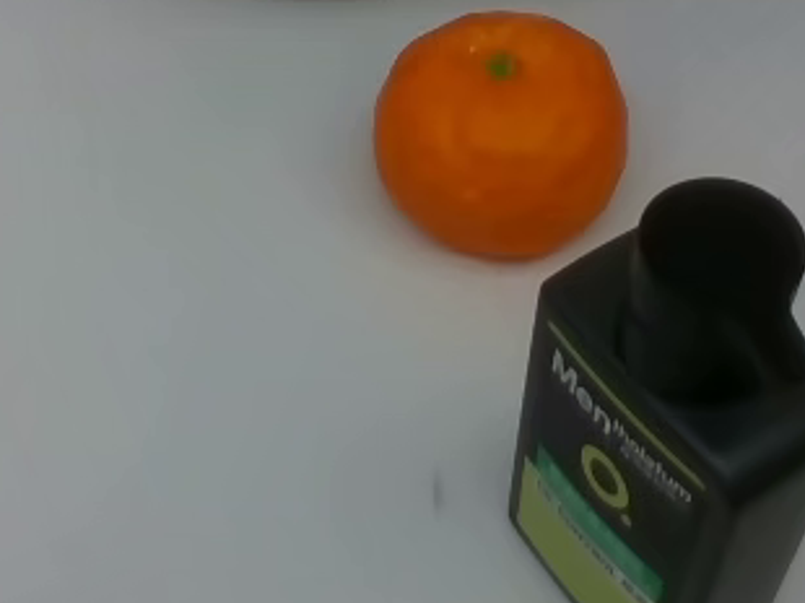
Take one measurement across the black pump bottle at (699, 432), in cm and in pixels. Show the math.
Actual size ≈ 8.2 cm
Endpoints: (575, 266), (793, 557)
Apparent size = √((793 − 575)² + (557 − 266)²) = 364 px
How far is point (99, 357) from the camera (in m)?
0.446
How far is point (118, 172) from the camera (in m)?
0.487
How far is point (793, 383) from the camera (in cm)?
31.5
